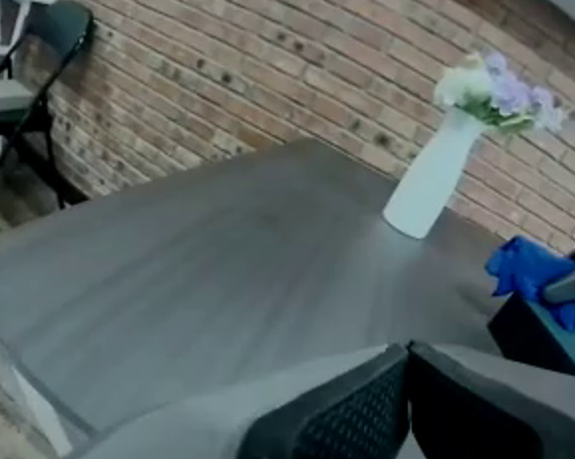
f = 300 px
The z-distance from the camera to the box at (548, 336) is 23 centimetres.
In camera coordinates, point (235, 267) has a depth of 28 centimetres.
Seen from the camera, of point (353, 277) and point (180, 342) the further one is point (353, 277).
